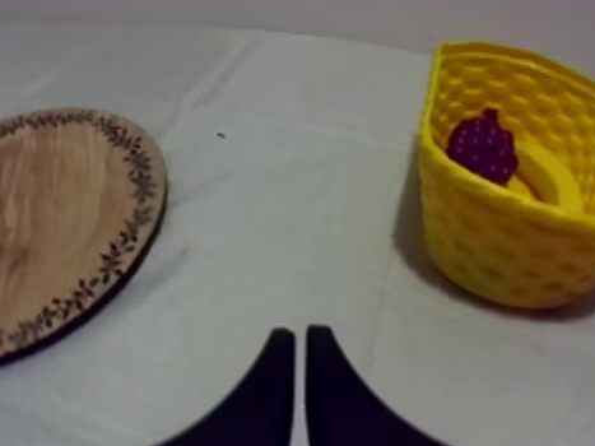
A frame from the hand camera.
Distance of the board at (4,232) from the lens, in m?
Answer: 0.355
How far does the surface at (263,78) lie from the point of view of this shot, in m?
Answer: 0.535
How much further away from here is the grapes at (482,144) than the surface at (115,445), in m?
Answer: 0.140
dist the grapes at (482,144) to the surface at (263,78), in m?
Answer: 0.261
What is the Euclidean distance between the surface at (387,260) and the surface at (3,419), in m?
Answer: 0.284
